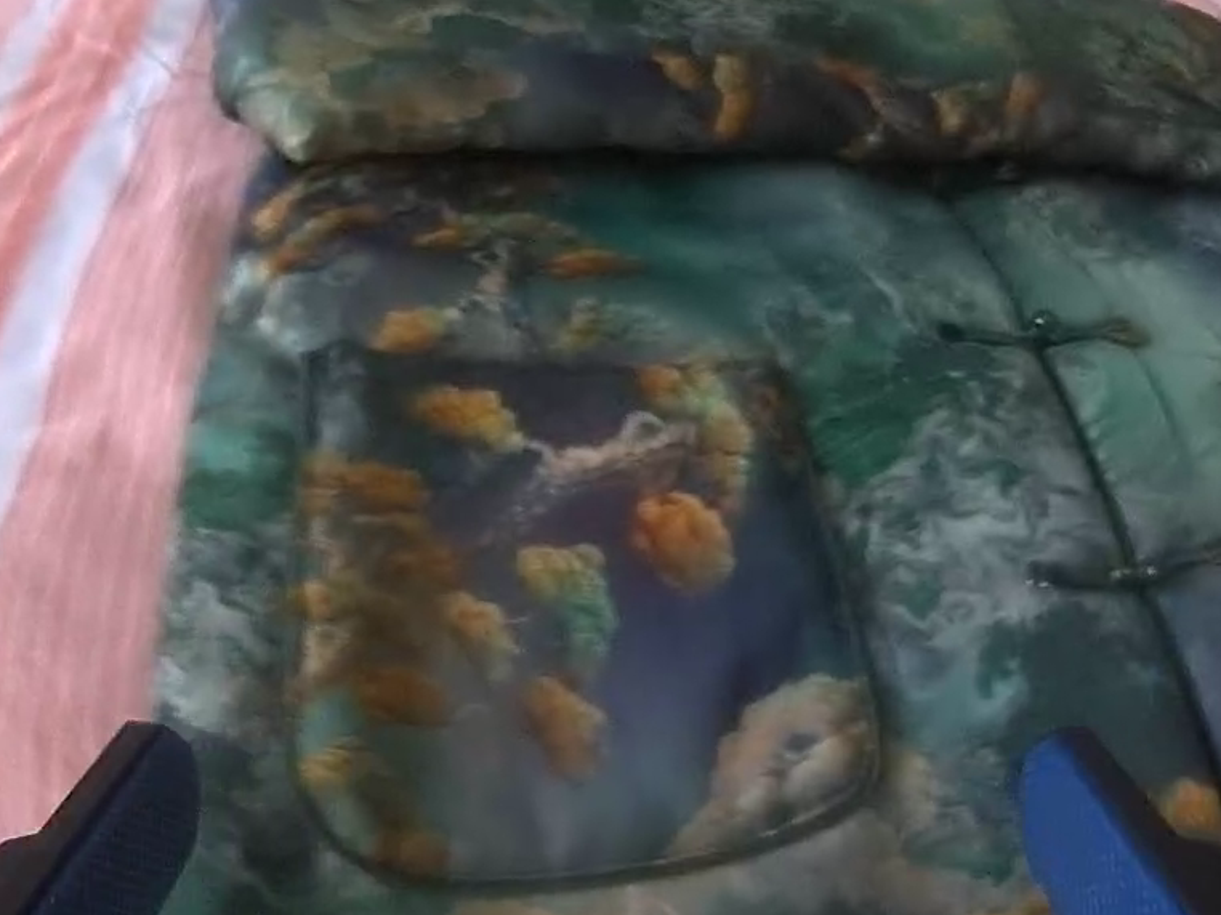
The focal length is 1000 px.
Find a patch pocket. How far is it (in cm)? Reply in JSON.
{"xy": [580, 652], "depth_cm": 23.6}
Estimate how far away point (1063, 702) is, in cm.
23.6
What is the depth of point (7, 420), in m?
0.28
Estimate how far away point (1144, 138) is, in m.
0.40
